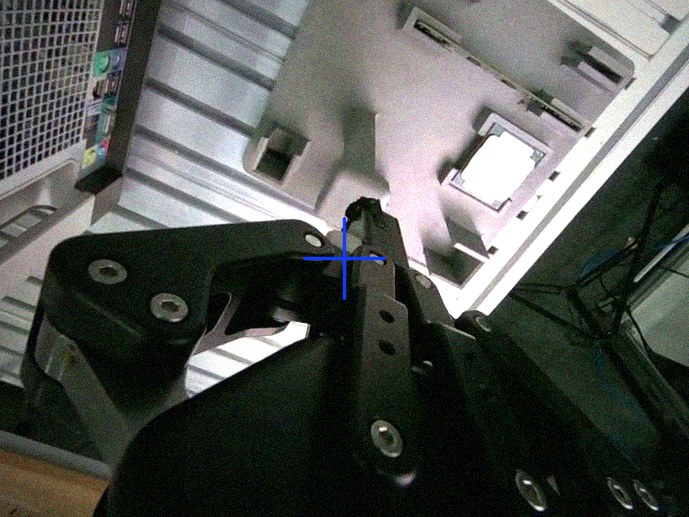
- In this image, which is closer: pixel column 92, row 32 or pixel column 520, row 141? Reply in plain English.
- Going with pixel column 92, row 32.
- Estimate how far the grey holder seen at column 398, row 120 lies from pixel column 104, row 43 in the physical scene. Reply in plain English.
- I get 0.201 meters.
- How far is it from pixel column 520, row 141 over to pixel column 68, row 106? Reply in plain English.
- My estimate is 0.300 meters.
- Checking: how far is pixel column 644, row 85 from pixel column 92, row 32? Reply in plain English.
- approx 0.368 meters
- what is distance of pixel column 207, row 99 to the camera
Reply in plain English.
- About 0.324 meters from the camera.
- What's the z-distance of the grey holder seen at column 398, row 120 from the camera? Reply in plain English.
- I'd say 0.318 meters.
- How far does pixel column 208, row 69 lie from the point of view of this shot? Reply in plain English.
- It's 0.313 meters away.
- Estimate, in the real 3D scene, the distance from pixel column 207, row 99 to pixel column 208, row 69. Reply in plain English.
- About 0.022 meters.
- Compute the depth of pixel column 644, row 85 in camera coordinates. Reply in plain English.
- Pixel column 644, row 85 sits about 0.304 meters away.
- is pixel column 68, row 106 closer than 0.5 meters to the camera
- Yes
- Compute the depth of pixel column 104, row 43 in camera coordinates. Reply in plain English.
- I'd estimate 0.263 meters.
